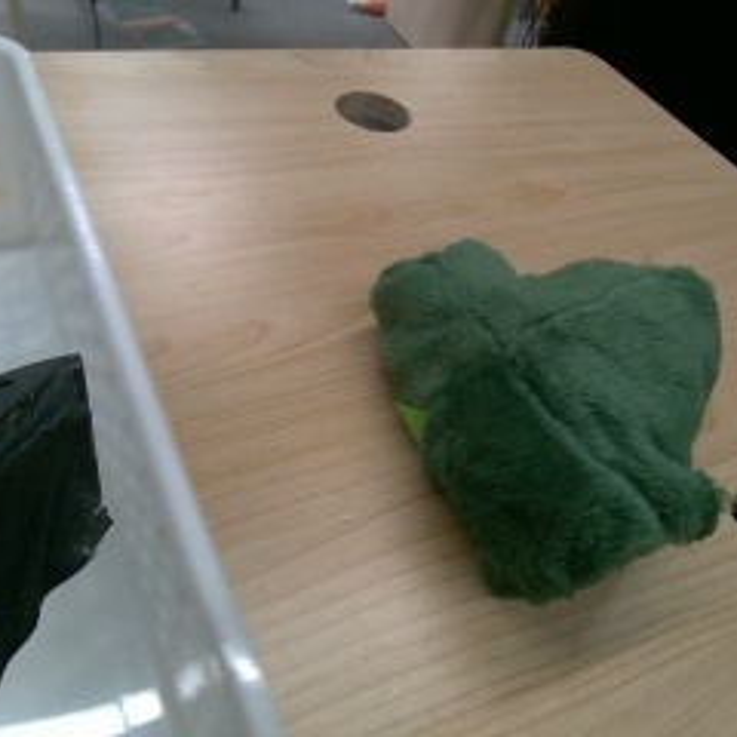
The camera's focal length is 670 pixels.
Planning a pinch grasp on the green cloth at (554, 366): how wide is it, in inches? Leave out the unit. 4.3
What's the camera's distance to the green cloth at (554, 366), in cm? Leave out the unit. 21.0
